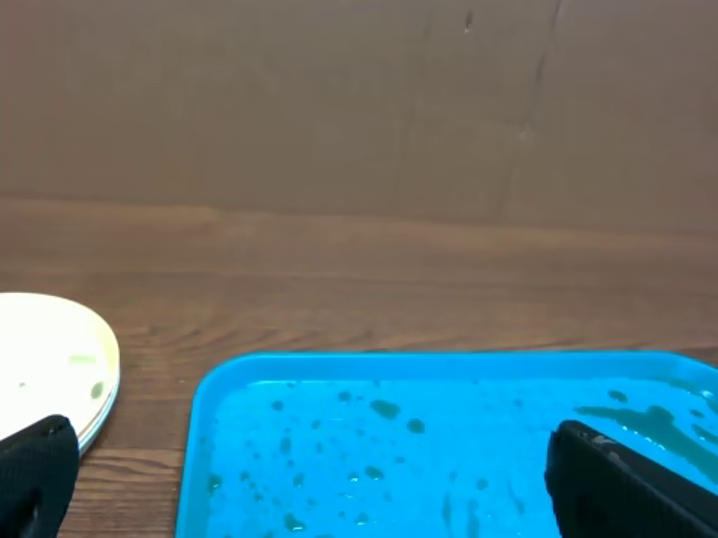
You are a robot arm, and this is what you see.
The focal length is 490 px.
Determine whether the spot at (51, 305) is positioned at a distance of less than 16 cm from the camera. no
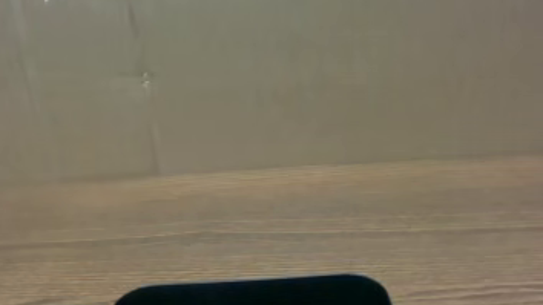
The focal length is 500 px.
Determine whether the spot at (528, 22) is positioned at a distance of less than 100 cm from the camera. yes
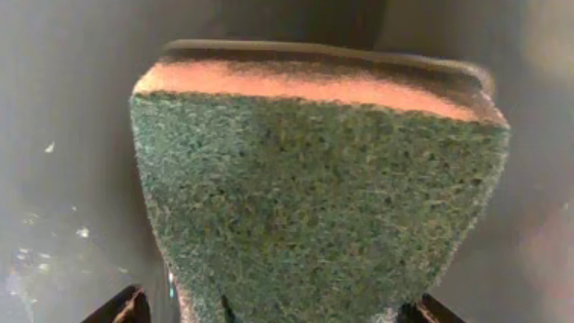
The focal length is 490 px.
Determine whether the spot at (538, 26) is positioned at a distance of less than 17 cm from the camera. yes
